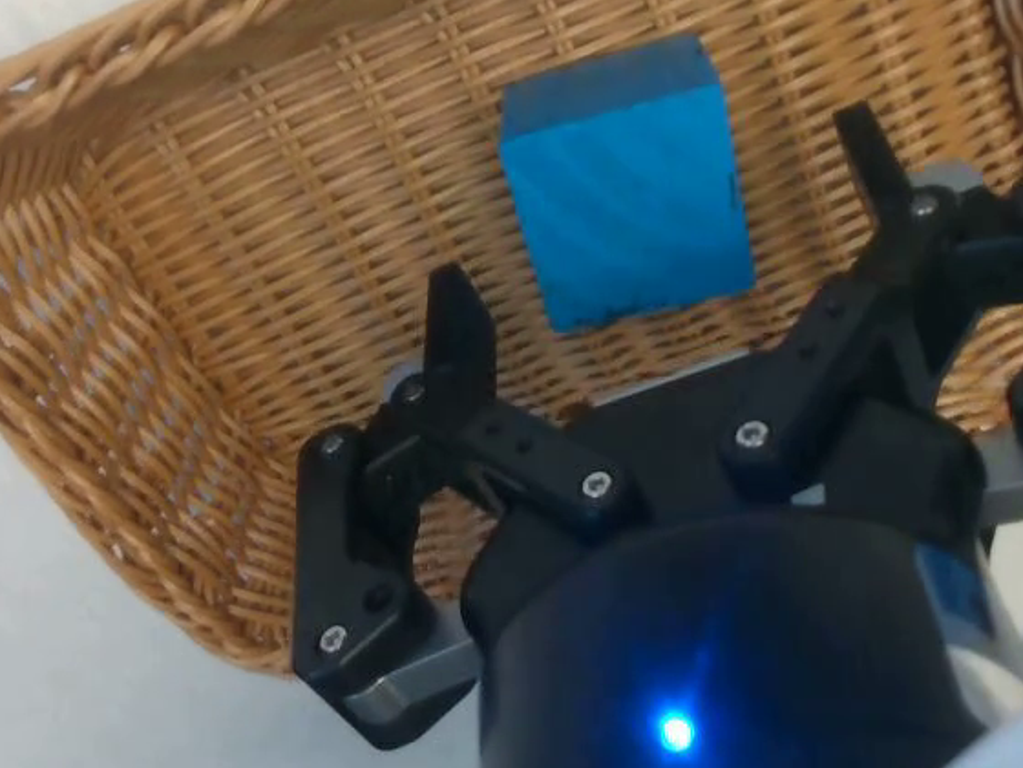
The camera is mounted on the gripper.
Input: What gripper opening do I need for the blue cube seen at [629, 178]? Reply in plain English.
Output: Roughly 5.0 centimeters.
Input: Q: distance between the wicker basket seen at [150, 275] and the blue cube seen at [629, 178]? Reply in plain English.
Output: Somewhere around 15.0 centimeters.
